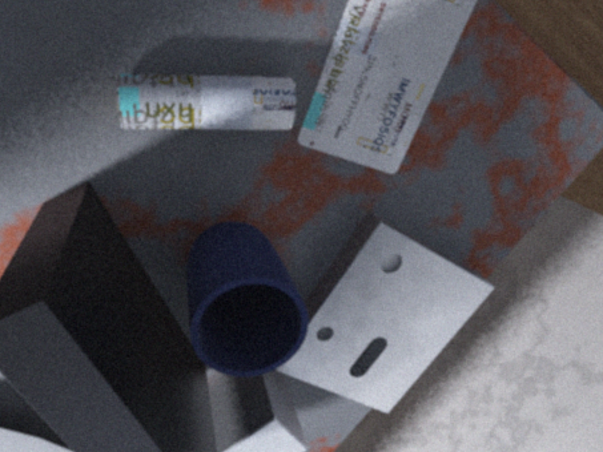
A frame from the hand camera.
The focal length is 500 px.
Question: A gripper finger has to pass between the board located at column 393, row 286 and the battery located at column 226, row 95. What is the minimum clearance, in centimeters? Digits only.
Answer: 6.4

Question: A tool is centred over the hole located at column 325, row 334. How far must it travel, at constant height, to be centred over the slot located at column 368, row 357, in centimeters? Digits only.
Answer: 3.3

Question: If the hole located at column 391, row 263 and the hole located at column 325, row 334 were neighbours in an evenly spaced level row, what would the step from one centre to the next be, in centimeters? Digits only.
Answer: 5.1

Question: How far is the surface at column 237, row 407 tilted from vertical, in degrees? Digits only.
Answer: 0

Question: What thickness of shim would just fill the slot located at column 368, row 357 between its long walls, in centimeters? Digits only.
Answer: 1.1

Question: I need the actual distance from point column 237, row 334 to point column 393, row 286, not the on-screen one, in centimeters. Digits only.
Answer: 8.7

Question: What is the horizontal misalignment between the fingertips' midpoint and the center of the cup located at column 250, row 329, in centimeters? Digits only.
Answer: 2.1

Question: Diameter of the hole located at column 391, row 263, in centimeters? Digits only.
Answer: 1.1

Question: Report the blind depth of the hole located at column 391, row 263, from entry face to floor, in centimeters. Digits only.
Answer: 0.3

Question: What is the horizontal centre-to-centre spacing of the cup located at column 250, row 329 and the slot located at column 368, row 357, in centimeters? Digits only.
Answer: 9.4

